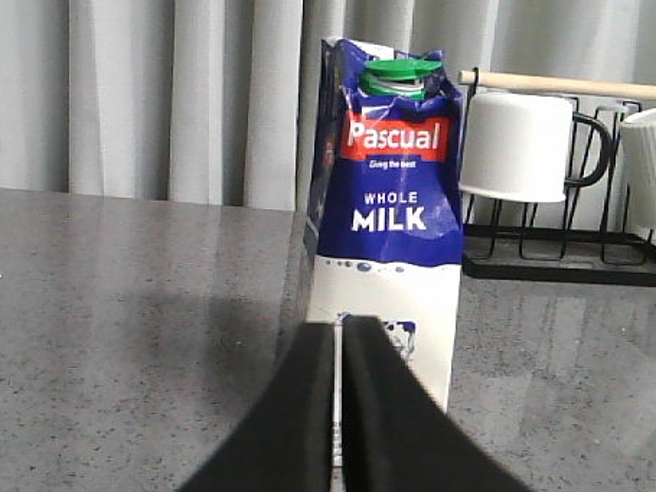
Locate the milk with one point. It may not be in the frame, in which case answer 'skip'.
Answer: x=388, y=208
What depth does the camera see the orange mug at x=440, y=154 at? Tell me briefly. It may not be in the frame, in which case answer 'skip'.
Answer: skip
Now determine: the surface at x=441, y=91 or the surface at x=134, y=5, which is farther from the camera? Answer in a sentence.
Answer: For the surface at x=441, y=91 versus the surface at x=134, y=5, the deeper object is the surface at x=134, y=5.
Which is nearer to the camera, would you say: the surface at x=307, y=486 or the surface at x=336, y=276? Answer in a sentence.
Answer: Between the surface at x=336, y=276 and the surface at x=307, y=486, the nearer to the camera turns out to be the surface at x=307, y=486.
